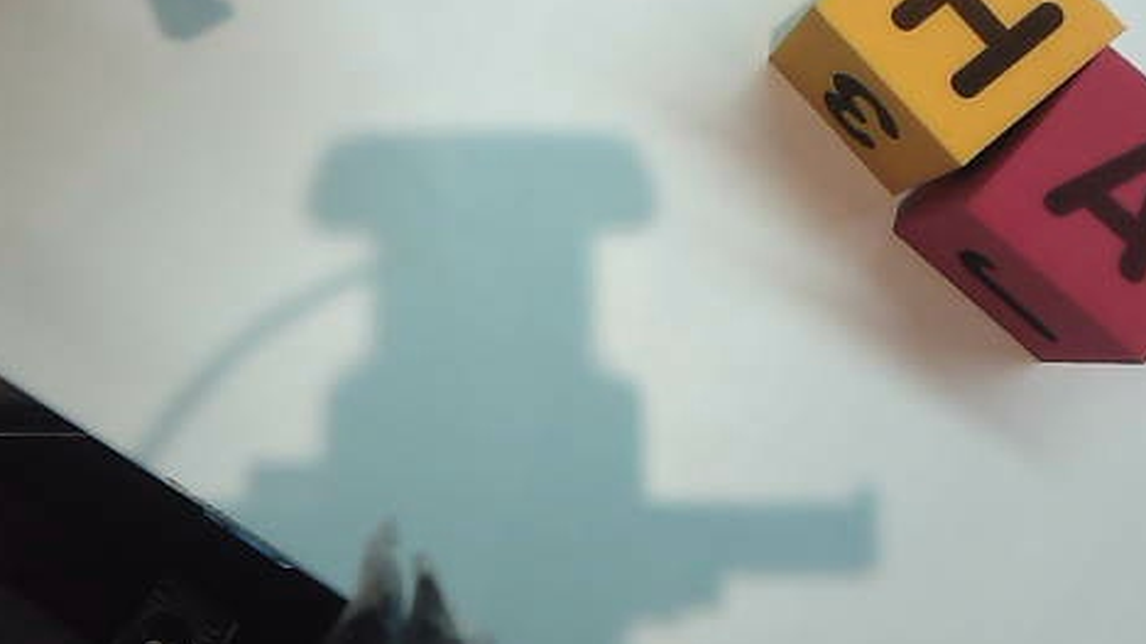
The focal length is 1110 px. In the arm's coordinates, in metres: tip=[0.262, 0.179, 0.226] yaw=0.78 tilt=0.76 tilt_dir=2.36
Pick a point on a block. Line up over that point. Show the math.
Block: at (1095, 224)
Going straight down, the gripper lands at: (489, 470)
Error right in the picture ~ 0.135 m
Error up in the picture ~ 0.058 m
Picture right, in the arm's axes = (cos(yaw), sin(yaw)) = (cos(0.78), sin(0.78)) = (0.711, 0.703)
Picture up, in the arm's axes = (-sin(yaw), cos(yaw)) = (-0.703, 0.711)
Move = error right * picture right + error up * picture up = 0.135 * (0.711, 0.703) + 0.058 * (-0.703, 0.711) = (0.055, 0.136) m
Target = tip + move = (0.262, 0.179) + (0.055, 0.136) = (0.317, 0.315) m
Distance to move = sqrt(0.055**2 + 0.136**2) = 0.147 m
Lined up before the move (within 0.02 m)? 0.147 >= 0.02, so no
